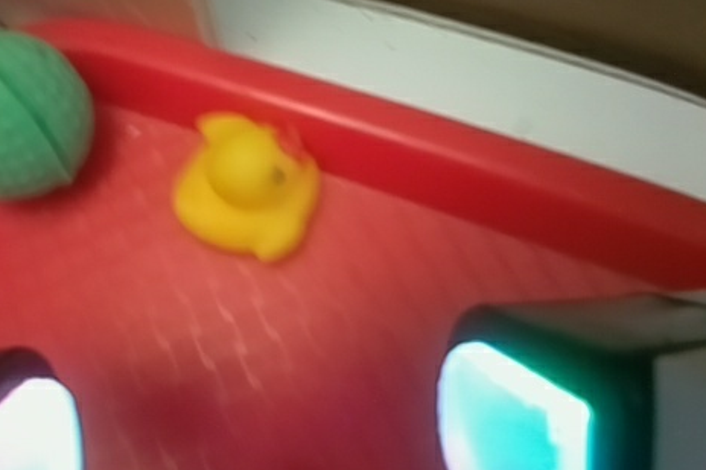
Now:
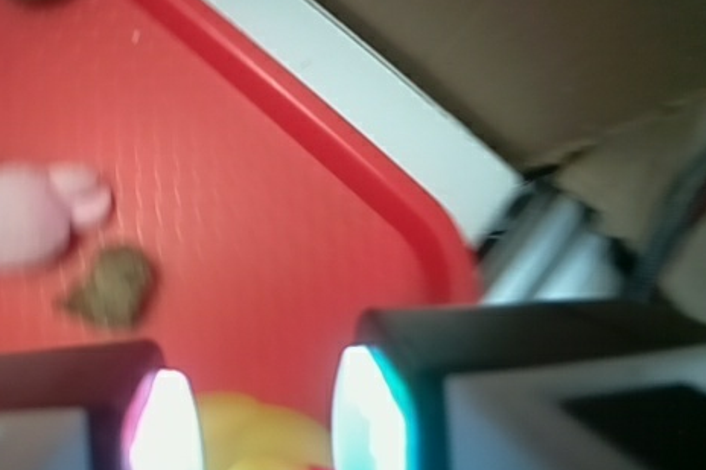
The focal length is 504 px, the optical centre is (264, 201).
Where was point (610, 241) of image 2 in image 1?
out of view
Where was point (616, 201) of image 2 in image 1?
out of view
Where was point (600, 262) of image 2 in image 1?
out of view
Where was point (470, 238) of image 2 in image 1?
out of view
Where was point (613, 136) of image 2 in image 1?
out of view
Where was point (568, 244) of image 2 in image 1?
out of view
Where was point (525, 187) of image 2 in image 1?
out of view
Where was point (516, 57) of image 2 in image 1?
out of view
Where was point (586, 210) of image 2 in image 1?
out of view
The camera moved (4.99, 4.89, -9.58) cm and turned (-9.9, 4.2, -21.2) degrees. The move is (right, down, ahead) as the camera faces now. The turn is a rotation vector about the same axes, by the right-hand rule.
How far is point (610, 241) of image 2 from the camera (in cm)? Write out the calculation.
In image 1: out of view, so can't triangulate
Depth ≈ 22.1 cm
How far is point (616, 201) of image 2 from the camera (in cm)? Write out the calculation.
In image 1: out of view, so can't triangulate
Depth ≈ 21.5 cm
